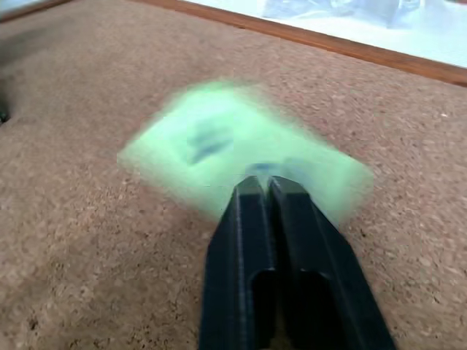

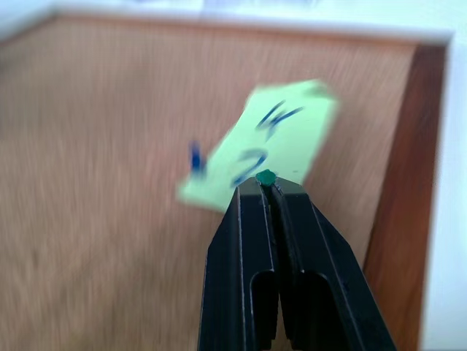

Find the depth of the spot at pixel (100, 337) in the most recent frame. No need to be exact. 4 inches
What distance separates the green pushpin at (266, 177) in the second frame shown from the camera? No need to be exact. 4 inches
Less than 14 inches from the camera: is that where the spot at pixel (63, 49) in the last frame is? yes
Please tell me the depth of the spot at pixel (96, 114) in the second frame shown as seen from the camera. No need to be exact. 7 inches
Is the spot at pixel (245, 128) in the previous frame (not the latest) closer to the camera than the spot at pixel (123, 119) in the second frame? yes
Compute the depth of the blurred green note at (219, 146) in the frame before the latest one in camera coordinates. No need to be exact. 5 inches
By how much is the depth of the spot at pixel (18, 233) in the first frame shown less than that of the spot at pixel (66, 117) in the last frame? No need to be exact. 3 inches
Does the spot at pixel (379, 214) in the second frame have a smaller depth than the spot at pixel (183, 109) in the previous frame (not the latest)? yes
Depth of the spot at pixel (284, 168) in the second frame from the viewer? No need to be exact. 5 inches
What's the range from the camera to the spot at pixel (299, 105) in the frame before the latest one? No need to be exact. 6 inches
